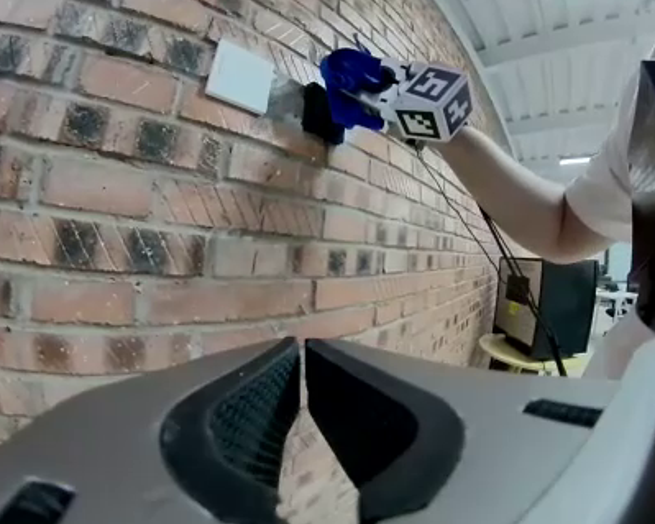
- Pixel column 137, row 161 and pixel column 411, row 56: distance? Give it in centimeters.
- ~82.4 centimeters.
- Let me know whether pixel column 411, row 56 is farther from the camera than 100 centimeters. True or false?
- False.
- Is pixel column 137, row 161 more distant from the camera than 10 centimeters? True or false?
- True.
